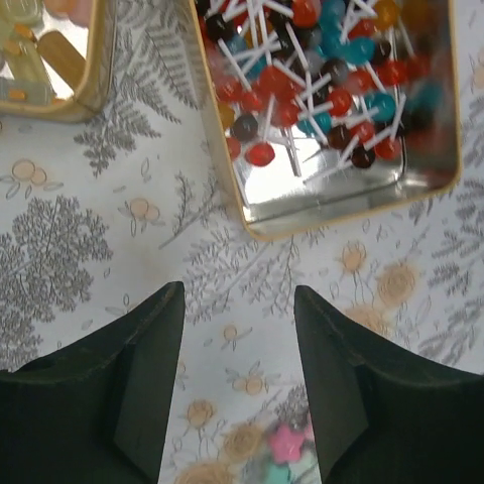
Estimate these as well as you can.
(1) what's the side-to-side gap from the fingers to the gold tin near x=87, y=100
Measure in centimeters. Answer in a sentence.
Solution: The sideways correction needed to align the end effector with the gold tin near x=87, y=100 is 6.3 centimeters left.
(2) Forward gap along the gripper's axis between gripper tips and the gold tin near x=87, y=100, in centimeters? Answer in a sentence.
Solution: The axial distance from the jaws to the gold tin near x=87, y=100 is 6.7 centimeters.
